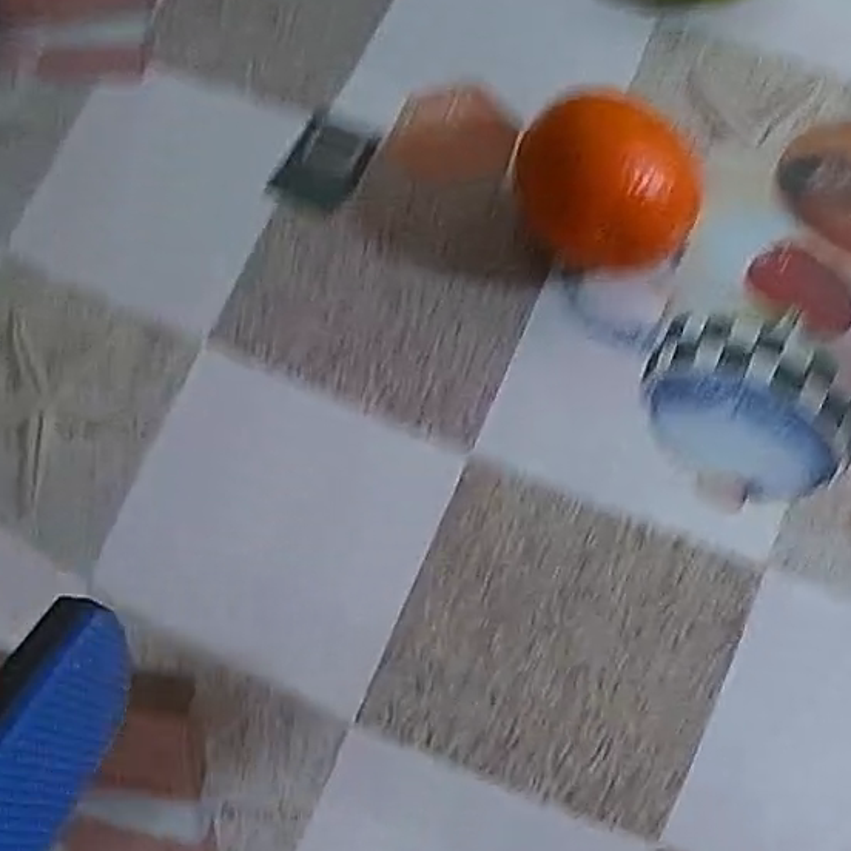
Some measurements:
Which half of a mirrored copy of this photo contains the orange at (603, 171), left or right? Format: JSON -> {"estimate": "left"}
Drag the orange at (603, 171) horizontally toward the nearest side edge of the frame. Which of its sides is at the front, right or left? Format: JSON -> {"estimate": "right"}
